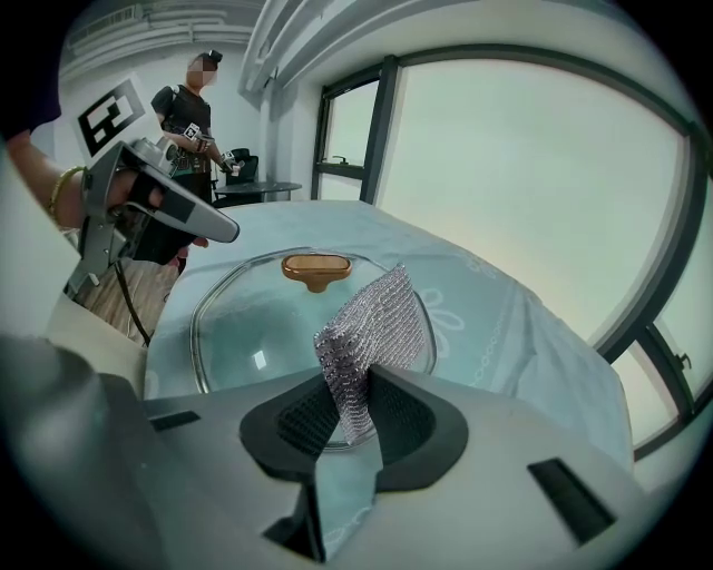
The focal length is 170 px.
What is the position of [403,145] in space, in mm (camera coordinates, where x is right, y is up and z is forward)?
(300, 892, 882)

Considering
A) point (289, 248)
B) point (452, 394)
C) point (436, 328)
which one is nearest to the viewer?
point (452, 394)

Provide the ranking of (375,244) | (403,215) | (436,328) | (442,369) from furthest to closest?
(403,215), (375,244), (436,328), (442,369)

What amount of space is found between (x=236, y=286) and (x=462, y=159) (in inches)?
41.25

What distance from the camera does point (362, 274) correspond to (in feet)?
0.970

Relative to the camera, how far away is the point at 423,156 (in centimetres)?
81.1

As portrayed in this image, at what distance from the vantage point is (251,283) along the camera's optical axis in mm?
231

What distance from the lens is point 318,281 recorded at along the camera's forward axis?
0.169 metres

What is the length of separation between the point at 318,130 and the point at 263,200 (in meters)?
0.952

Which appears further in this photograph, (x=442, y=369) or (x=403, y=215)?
(x=403, y=215)

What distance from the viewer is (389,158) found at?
39.46 inches

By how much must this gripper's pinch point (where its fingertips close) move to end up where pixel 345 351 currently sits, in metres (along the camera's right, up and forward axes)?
(0.001, 0.018, -0.022)

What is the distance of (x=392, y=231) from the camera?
20.74 inches

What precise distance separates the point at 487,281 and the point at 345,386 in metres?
0.449

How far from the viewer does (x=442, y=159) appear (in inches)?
28.98

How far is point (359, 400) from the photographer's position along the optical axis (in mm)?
94

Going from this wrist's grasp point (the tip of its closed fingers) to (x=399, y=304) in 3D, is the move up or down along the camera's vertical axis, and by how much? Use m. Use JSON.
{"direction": "up", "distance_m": 0.037}

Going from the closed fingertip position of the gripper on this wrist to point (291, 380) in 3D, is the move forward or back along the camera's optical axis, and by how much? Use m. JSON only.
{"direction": "back", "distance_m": 0.029}

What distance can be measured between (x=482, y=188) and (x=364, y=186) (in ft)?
2.600

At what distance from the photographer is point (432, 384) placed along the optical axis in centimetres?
7.1

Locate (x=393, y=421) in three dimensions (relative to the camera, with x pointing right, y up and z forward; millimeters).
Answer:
(20, -75, 76)

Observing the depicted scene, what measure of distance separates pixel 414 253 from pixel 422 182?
0.747m

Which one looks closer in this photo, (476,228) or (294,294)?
(294,294)

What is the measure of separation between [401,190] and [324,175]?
3.462ft

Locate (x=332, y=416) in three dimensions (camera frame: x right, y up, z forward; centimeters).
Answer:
(-1.5, -8.3, 8.9)

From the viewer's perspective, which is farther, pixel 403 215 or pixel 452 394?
pixel 403 215

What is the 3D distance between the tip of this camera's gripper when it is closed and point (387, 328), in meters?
0.038
